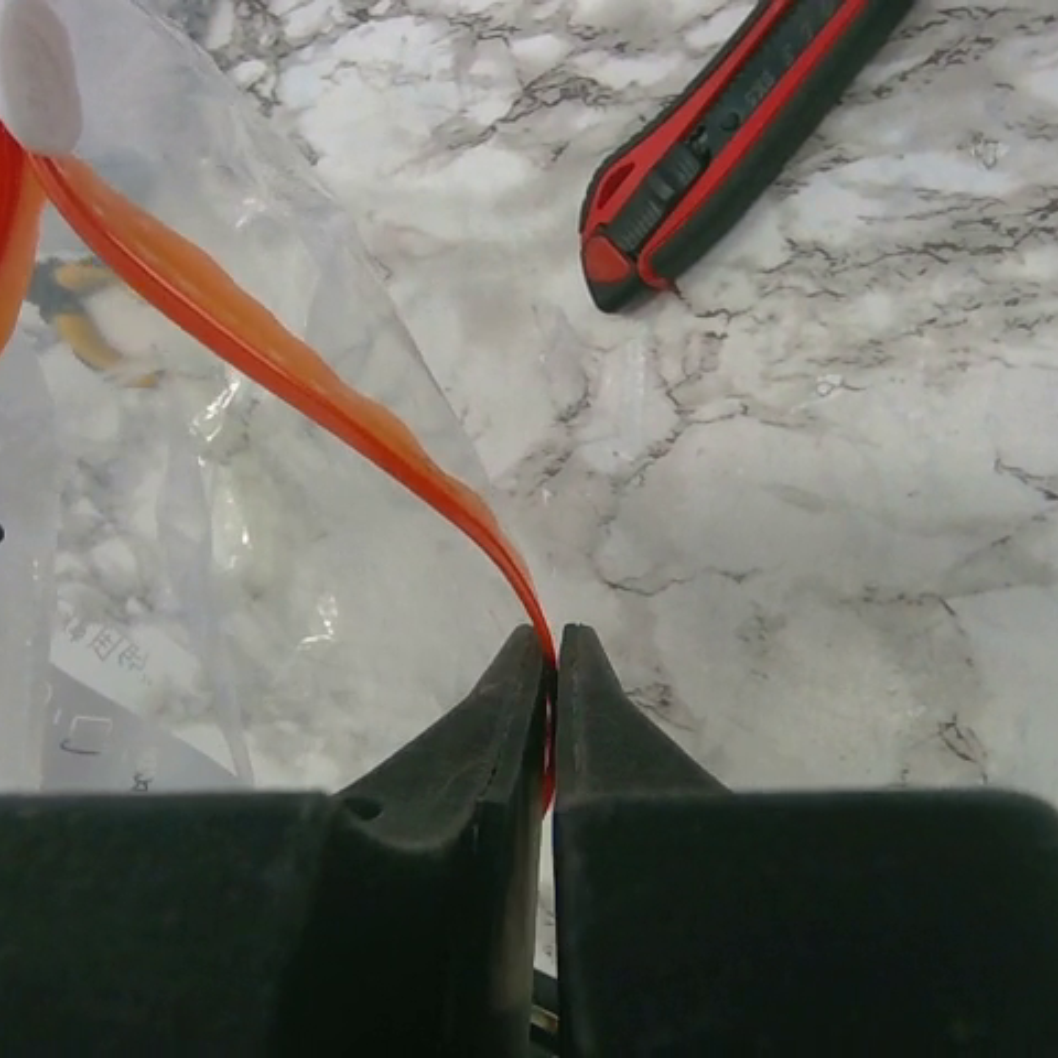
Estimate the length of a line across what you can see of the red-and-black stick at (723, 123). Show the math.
True size ~ 3.5 cm
Edges: (686, 88), (777, 175)
Apparent size = sqrt((777 - 686)**2 + (175 - 88)**2) = 126 px
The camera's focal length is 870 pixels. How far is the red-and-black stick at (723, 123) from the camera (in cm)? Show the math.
Depth = focal length * true size / apparent size = 870 * 3.5 / 126 = 24.2 cm
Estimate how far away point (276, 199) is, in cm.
35.6
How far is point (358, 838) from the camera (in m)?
0.040
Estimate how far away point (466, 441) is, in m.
0.313
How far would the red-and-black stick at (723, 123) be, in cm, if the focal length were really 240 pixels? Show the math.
Depth = focal length * true size / apparent size = 240 * 3.5 / 126 = 6.7 cm
